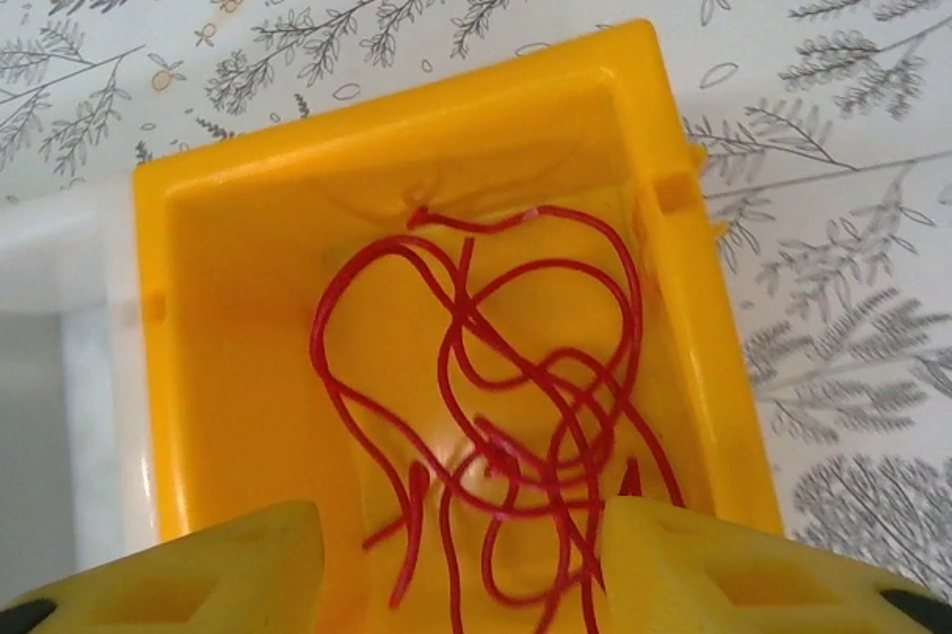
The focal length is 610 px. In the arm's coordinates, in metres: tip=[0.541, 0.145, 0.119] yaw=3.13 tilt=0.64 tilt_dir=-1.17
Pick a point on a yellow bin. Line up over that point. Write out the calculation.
Yellow bin: pixel (253, 220)
Going straight down, the gripper lands at: (549, 456)
Error right in the image ≈ -0.060 m
Error up in the image ≈ 0.062 m
Image right, in the arm's axes = (cos(yaw), sin(yaw)) = (cos(3.13), sin(3.13)) = (-1.000, 0.012)
Image up, in the arm's axes = (-sin(yaw), cos(yaw)) = (-0.012, -1.000)
Move = error right * image right + error up * image up = -0.060 * (-1.000, 0.012) + 0.062 * (-0.012, -1.000) = (0.059, -0.063) m
Goal = tip + move = (0.541, 0.145) + (0.059, -0.063) = (0.600, 0.082) m
Distance to move = sqrt(0.059^2 + (-0.063)^2) = 0.086 m
Lined up before the move (within 0.02 m)? 0.086 >= 0.02, so no
